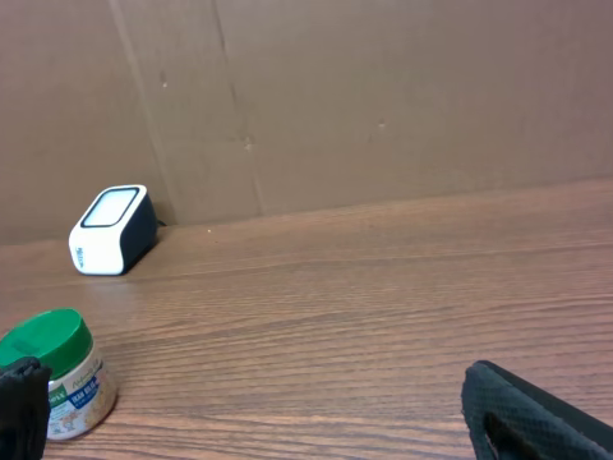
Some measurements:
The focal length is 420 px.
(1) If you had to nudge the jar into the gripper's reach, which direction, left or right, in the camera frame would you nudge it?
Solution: right
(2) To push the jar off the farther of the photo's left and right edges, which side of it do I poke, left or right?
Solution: left
